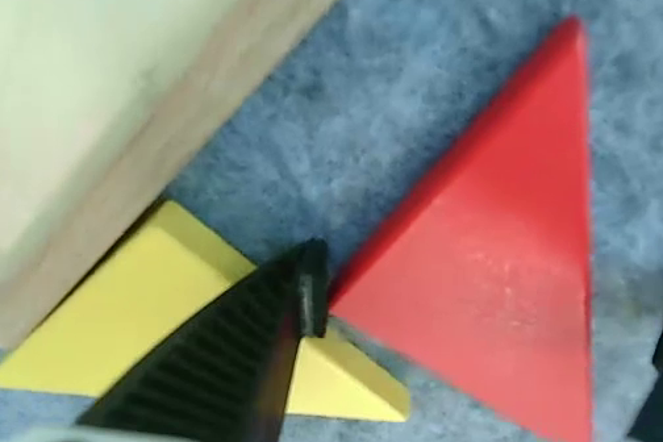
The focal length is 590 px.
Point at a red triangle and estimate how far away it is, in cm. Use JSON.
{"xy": [520, 188], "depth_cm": 9.7}
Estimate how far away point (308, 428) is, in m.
0.147
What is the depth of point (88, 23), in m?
0.093
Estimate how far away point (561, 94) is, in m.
0.087
